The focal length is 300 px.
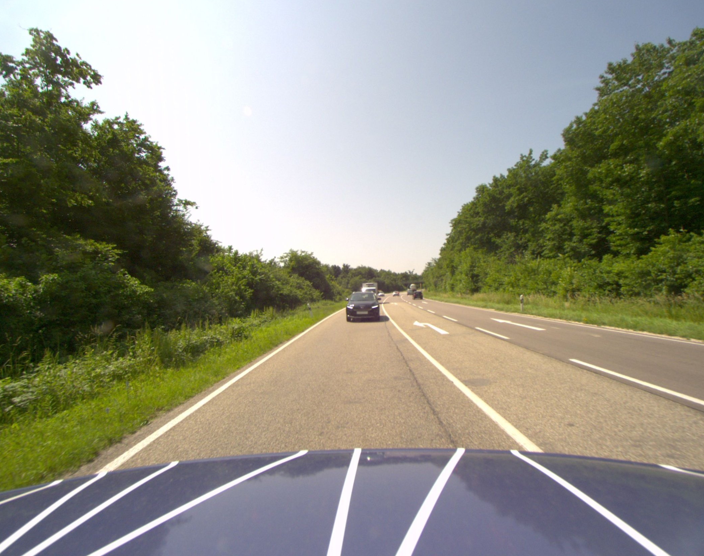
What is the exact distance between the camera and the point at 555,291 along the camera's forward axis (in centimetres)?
2238

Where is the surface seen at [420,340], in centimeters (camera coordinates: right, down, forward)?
(236, 216, 1027)

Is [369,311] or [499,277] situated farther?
[499,277]

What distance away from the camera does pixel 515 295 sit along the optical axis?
27.9m

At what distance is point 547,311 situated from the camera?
1646cm

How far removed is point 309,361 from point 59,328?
6.67 m

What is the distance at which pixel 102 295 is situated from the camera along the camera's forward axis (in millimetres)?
9357

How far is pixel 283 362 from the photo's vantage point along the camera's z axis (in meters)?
7.75

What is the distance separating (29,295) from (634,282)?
23.6 meters

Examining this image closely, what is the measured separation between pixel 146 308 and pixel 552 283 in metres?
26.2

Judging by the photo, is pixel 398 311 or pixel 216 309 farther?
pixel 398 311

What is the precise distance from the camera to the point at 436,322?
51.4ft

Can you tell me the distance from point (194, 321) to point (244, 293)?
6.29 metres

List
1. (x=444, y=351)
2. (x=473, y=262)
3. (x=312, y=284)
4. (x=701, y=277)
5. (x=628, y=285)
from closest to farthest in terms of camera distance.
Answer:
(x=444, y=351) < (x=701, y=277) < (x=628, y=285) < (x=473, y=262) < (x=312, y=284)

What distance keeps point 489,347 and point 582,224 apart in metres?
31.5

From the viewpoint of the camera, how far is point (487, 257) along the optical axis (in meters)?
49.5

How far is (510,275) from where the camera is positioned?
3257 centimetres

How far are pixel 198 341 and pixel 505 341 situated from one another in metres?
9.57

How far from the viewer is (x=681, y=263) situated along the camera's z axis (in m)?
13.1

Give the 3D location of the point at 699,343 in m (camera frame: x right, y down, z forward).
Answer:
(9.40, 1.77, 7.92)

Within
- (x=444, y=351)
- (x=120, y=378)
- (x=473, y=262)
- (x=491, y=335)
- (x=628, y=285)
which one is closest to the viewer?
(x=120, y=378)

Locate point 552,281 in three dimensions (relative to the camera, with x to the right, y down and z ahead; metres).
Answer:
(15.40, 0.34, 23.04)

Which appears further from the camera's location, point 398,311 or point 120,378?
point 398,311
